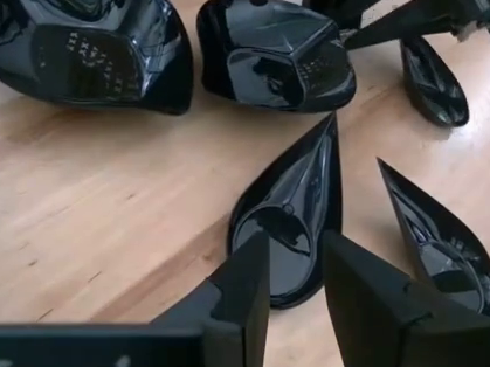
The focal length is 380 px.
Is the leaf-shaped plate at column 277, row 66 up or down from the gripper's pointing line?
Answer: Up.
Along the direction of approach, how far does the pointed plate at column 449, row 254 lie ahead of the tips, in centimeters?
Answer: 6.9 centimeters.
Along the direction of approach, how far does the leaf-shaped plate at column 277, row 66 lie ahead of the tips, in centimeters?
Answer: 11.4 centimeters.
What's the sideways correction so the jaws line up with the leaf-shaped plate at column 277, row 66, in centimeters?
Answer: Left: 0.3 centimeters.
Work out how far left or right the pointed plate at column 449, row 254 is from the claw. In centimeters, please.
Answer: Right: 8.3 centimeters.
